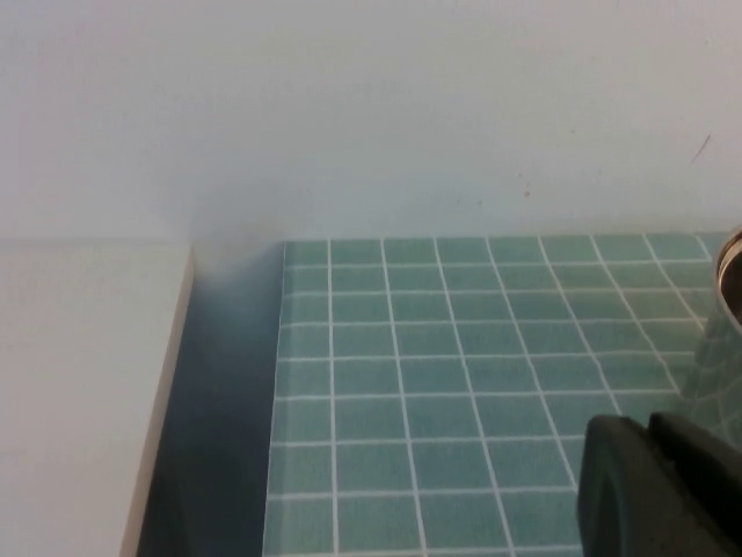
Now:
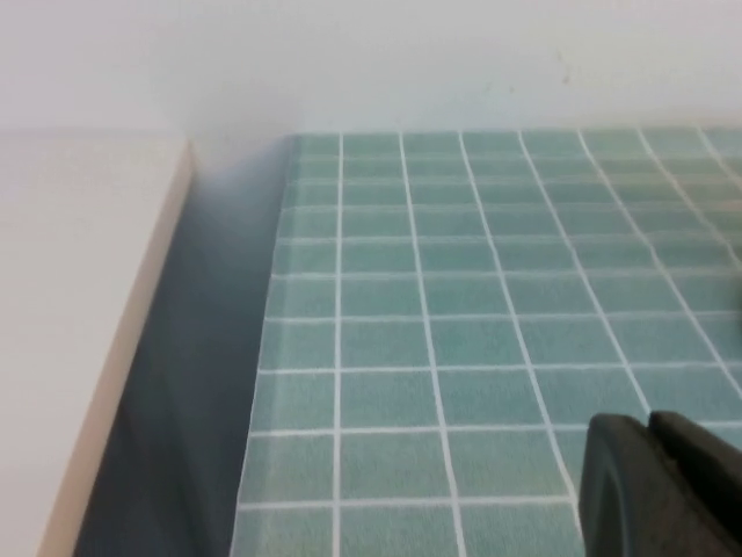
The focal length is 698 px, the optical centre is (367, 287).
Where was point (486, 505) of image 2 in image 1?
out of view
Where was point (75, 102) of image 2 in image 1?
[89, 209]
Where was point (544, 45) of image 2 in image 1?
[508, 165]
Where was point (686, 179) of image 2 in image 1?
[631, 287]
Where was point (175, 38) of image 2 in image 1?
[182, 157]
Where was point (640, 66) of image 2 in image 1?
[592, 181]
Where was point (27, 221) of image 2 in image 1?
[51, 330]
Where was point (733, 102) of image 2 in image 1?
[674, 210]
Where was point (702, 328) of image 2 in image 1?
hidden
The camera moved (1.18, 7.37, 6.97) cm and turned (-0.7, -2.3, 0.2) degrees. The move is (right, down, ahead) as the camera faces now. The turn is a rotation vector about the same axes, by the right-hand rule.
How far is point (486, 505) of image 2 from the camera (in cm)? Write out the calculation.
In image 1: out of view, so can't triangulate
Estimated depth ≈ 30.0 cm
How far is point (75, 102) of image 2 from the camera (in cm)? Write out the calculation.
In image 1: (89, 209)
Lens distortion: small
Without the rotation = (89, 209) rotated by (0.7, 2.3, -0.2) degrees = (120, 202)
Disparity in y = 202 − 102 = 100 px
Pixels from centre = 202 − 287 = -85 px
Depth = (focal length × move down − pixels from centre × move ahead) ÷ disparity = (698 × 7.37 − (-85) × 6.97) ÷ 100 = (5144.26 − (-592.45)) ÷ 100 = 5736.71 ÷ 100 = 57.4 cm
